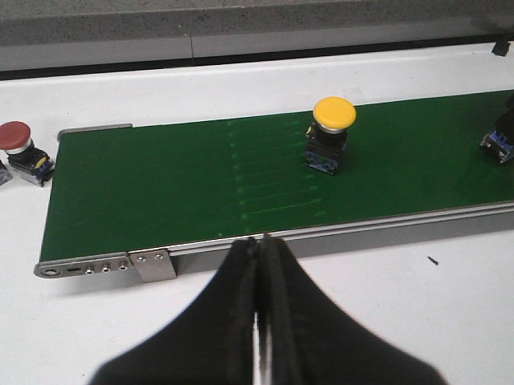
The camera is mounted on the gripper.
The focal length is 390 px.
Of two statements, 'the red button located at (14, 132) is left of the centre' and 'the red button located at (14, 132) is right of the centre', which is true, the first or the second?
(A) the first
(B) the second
(A) the first
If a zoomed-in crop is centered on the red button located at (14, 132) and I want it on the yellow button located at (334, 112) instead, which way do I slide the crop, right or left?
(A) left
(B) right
(B) right
